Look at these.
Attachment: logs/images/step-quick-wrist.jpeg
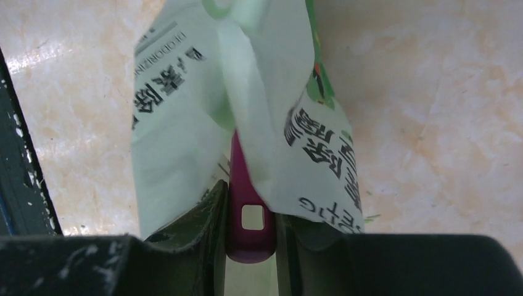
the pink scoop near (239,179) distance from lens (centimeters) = 12.5
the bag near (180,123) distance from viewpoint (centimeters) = 11.7
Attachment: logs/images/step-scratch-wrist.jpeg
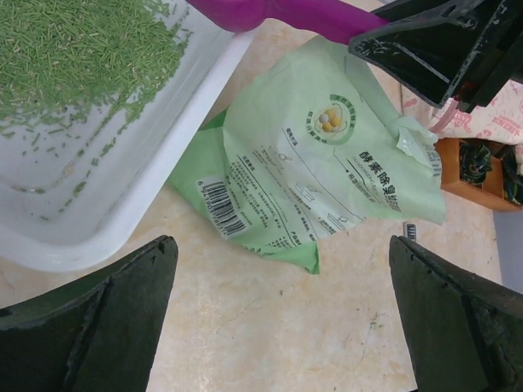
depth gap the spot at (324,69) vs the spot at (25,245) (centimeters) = 10.5
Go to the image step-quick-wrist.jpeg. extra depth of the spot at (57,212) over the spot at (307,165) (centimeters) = 23.4
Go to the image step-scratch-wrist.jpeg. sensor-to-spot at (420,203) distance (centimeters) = 35.0
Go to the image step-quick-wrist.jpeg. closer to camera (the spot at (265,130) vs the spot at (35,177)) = spot at (265,130)
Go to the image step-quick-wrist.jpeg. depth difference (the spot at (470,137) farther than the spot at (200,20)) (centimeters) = 13.7
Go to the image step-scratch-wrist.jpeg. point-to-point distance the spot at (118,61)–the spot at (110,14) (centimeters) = 5.2
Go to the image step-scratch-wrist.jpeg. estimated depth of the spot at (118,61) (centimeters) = 40.4
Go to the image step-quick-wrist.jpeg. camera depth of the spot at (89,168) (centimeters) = 33.2
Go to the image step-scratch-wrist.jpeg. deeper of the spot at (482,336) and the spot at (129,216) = spot at (129,216)
